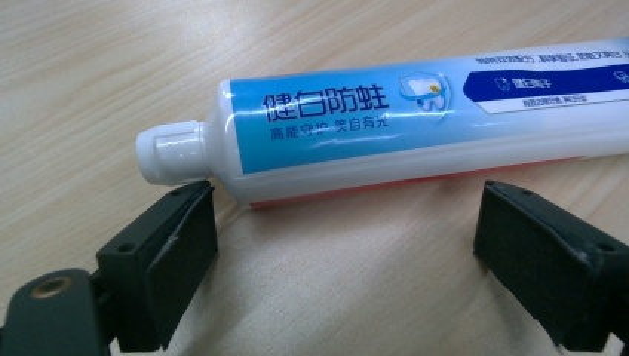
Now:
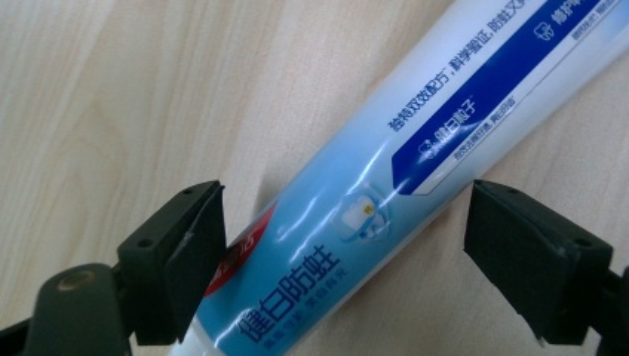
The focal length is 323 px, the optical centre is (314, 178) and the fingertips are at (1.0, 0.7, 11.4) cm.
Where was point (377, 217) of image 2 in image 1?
[439, 98]
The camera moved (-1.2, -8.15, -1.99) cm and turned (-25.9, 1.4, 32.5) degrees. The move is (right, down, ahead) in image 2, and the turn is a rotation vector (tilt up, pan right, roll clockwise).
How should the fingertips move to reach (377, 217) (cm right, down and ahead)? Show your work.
In image 1: (439, 98)
Lens distortion: small
Corrected for the turn = (439, 98) rotated by (25.9, -1.4, -32.5) degrees = (337, -160)
Parallax in y = -160 - 217 = -377 px
Pixels from centre = -160 - 178 = -338 px
Depth = (focal length × move down - pixels from centre × move ahead) / parallax = (323 × (-8.15) - (-338) × (-1.99)) / (-377) = (-2632.45 - 672.62) / (-377) = -3305.07 / (-377) = 8.8 cm
Right of the camera = (x - centre x) × depth / focal length = (377 - 314) × 8.8 / 323 = 1.7 cm
Down from the camera = (y - centre y) × depth / focal length = (217 - 178) × 8.8 / 323 = 1.1 cm
From the fingertips = (right, down, depth) - fingertips = (1.7, 1.1, 8.8) - (1.0, 0.7, 11.4) = (0.7, 0.4, -2.6) cm
Would closing now pinch that exact spot? maybe
